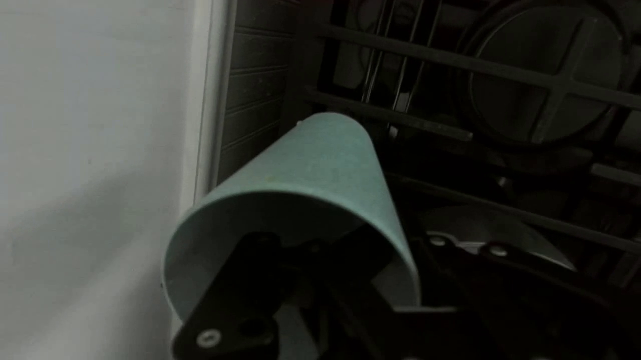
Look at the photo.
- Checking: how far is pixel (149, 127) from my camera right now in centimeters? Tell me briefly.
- About 29.0 centimeters from the camera.
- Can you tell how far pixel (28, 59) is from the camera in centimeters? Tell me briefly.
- Its depth is about 18.4 centimeters.
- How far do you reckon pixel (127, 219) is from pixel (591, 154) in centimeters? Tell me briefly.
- Close to 38.3 centimeters.
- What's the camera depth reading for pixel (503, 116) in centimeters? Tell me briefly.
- About 29.6 centimeters from the camera.
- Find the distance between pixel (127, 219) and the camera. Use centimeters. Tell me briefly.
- It's 29.8 centimeters away.
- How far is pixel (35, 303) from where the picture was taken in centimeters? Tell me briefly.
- Approximately 23.6 centimeters.
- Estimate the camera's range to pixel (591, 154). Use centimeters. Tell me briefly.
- Looks like 30.3 centimeters.
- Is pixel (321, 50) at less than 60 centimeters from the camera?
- yes
